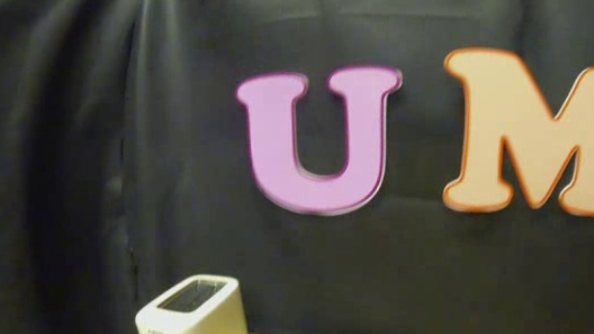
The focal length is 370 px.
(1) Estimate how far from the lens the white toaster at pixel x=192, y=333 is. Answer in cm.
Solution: I'd estimate 45.6 cm.
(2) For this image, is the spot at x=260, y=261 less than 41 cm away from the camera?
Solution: nope
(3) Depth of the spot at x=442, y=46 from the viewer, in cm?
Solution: Around 53.8 cm.
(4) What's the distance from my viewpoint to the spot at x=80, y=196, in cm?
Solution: Close to 70.9 cm.
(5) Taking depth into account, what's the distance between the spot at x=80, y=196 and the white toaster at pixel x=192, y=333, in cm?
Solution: roughly 47.1 cm
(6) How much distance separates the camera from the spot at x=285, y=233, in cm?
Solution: It's 64.1 cm away.
